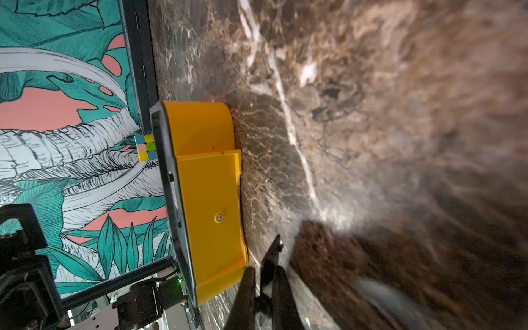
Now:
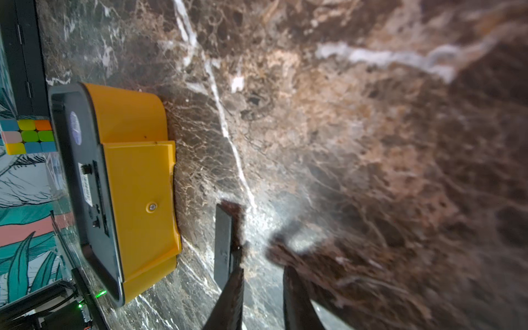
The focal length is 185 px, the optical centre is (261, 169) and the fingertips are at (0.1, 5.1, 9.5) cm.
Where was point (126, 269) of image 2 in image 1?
[197, 275]
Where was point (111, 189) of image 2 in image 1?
[183, 199]
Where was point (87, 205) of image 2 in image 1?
[175, 206]
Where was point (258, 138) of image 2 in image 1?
[336, 146]
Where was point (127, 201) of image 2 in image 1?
[197, 211]
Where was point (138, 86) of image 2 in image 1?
[211, 97]
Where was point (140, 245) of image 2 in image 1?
[209, 253]
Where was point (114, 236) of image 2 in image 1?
[187, 242]
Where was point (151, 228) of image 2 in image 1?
[219, 238]
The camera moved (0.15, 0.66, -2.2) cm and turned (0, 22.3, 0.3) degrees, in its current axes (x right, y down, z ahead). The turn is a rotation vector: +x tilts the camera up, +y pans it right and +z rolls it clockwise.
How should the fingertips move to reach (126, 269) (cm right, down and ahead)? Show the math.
Same point in image 1: (197, 275)
Lens distortion: small
Corrected for the turn = (197, 275) rotated by (0, -22.3, -0.3) degrees = (99, 303)
Parallax in y = 303 − 269 = 34 px
Pixels from centre = 303 − 169 = 134 px
Depth = (focal length × move down − pixels from centre × move ahead) / parallax = (185 × 0.66 − 134 × (-2.2)) / 34 = (122.1 − (-294.8)) / 34 = 416.9 / 34 = 12.3 cm
Right of the camera ≈ -9.0 cm
Down from the camera ≈ 6.2 cm
Offset = (right, down, depth) − fingertips = (-9.0, 6.2, 12.3) − (0.1, 5.1, 9.5) = (-9.1, 1.1, 2.8) cm
Would the fingertips close on that exact spot? no
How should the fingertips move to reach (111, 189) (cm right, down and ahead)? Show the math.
Same point in image 1: (183, 199)
Lens distortion: small
Corrected for the turn = (183, 199) rotated by (0, -22.3, -0.3) degrees = (75, 209)
Parallax in x = 75 − 111 = -36 px
Pixels from centre = 75 − 261 = -186 px
Depth = (focal length × move right − pixels from centre × move ahead) / parallax = (185 × 0.15 − (-186) × (-2.2)) / (-36) = (27.75 − 409.2) / (-36) = -381.45 / (-36) = 10.6 cm
Right of the camera = (x − centre x) × depth / focal length = (111 − 261) × 10.6 / 185 = -8.6 cm
Down from the camera = (y − centre y) × depth / focal length = (189 − 169) × 10.6 / 185 = 1.1 cm
Offset = (right, down, depth) − fingertips = (-8.6, 1.1, 10.6) − (0.1, 5.1, 9.5) = (-8.7, -4.0, 1.1) cm
Would the fingertips close on that exact spot? no
